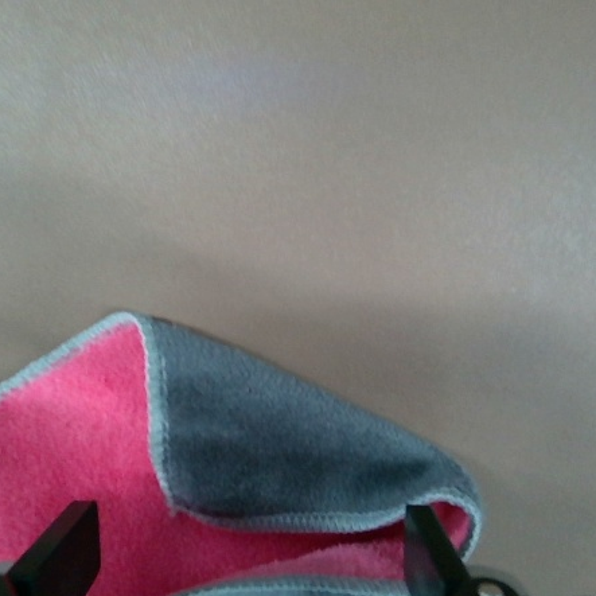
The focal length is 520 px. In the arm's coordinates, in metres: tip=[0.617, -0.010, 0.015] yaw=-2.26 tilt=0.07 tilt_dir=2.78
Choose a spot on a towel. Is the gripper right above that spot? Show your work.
Towel: pixel (253, 494)
Where the gripper would land: (257, 503)
Error right in the picture ~ -0.001 m
Error up in the picture ~ 0.003 m
Picture right, in the arm's axes = (cos(yaw), sin(yaw)) = (cos(-2.26), sin(-2.26)) = (-0.636, -0.772)
Picture up, in the arm's axes = (-sin(yaw), cos(yaw)) = (0.772, -0.636)
Move = error right * picture right + error up * picture up = -0.001 * (-0.636, -0.772) + 0.003 * (0.772, -0.636) = (0.003, -0.001) m
Target = tip + move = (0.617, -0.010) + (0.003, -0.001) = (0.620, -0.011) m
Length of the move = sqrt(0.003**2 + (-0.001)**2) = 0.003 m
Lined up (within 0.02 m)? 0.003 < 0.02, so yes
